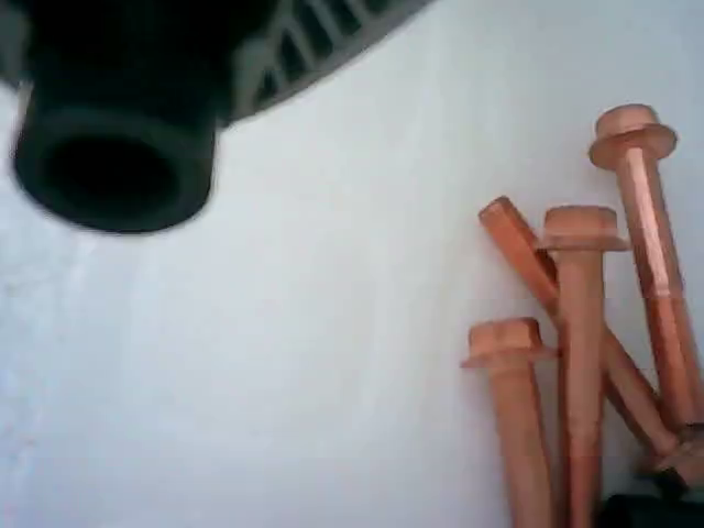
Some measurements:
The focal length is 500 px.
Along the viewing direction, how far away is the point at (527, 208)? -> It's roughly 23.2 cm from the lens.
